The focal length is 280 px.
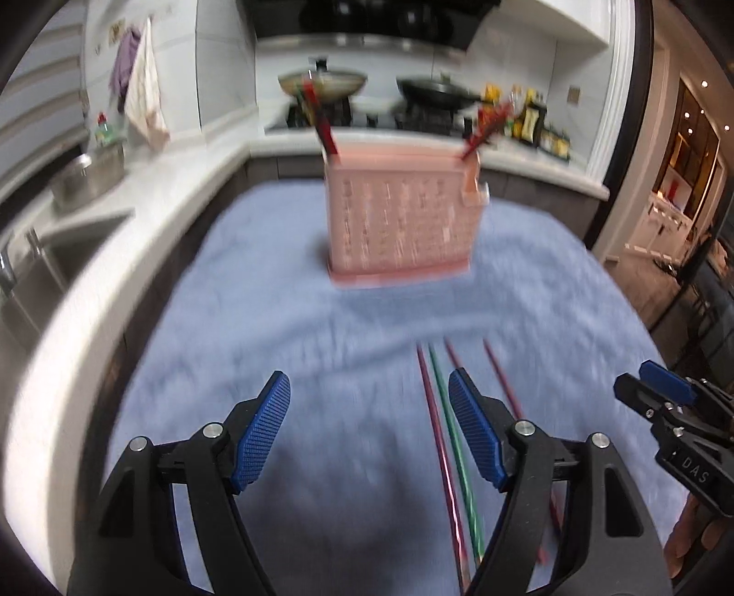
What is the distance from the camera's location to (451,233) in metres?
0.31

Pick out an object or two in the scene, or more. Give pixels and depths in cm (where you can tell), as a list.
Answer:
- blue towel (275, 321): 28.2 cm
- steel bowl (87, 177)
- steel sink (46, 266)
- white L-shaped counter (151, 174): 49.7 cm
- pink slotted utensil holder (403, 225): 28.9 cm

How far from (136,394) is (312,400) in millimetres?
191

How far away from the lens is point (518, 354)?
0.860 feet

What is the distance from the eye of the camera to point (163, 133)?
54.8 centimetres

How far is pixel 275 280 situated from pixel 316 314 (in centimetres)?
7.8

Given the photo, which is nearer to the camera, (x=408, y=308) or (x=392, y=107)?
(x=408, y=308)

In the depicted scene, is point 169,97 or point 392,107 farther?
point 392,107

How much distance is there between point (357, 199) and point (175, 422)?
0.876 feet

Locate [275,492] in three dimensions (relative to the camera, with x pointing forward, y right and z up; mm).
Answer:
(163, -67, -143)

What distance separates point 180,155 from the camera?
59.6 centimetres

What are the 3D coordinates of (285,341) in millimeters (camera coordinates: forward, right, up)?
(264, -80, -43)

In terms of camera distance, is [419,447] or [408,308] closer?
[419,447]

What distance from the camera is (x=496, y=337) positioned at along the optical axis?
0.28 m

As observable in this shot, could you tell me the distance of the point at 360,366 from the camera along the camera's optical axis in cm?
24.8

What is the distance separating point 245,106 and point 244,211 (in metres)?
0.82

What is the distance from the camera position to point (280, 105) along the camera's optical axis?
104.4 cm

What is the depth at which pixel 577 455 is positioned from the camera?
0.06 metres
